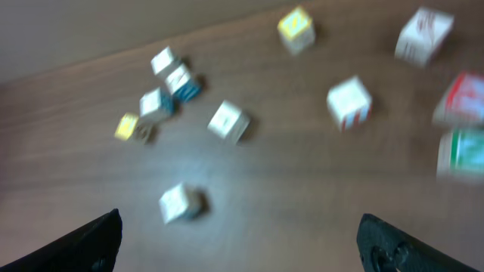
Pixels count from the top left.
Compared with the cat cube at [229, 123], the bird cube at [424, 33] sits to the right in the photo.
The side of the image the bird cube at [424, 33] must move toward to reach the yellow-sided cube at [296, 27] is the left.
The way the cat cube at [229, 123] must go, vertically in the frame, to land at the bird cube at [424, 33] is up.
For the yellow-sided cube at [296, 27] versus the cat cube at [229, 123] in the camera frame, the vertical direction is up.
